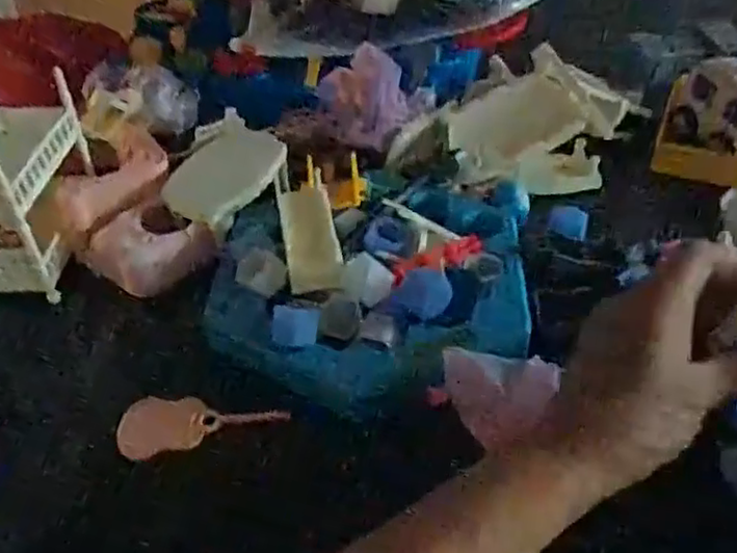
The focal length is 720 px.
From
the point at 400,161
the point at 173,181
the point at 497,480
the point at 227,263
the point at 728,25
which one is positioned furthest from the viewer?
the point at 728,25

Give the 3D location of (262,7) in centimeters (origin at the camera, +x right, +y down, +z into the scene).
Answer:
(-8.1, -20.6, 54.8)

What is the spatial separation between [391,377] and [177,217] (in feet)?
0.625

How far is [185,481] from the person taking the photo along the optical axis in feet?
1.235

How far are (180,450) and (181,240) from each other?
0.479ft

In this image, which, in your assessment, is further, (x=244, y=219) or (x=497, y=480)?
(x=244, y=219)

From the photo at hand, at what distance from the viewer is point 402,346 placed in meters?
0.409

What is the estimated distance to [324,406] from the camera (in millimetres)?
395

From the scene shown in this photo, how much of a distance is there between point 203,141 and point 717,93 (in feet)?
1.336

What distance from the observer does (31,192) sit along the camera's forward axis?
0.446 meters

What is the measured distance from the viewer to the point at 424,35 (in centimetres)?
57.5

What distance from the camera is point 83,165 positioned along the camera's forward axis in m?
0.527

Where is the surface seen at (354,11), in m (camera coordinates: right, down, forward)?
(-0.010, -0.202, 0.548)

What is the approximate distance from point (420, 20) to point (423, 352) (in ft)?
0.963

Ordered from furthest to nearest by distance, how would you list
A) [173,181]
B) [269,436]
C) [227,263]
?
[173,181], [227,263], [269,436]

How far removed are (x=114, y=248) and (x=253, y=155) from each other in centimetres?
11.5

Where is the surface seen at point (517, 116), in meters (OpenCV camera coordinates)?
(0.113, -0.121, 0.543)

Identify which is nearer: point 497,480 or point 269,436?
point 497,480

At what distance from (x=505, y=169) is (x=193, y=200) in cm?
23.1

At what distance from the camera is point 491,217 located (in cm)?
50.4

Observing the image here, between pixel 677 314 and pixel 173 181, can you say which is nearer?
pixel 677 314

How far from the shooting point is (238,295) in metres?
0.434

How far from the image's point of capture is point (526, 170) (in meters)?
0.541
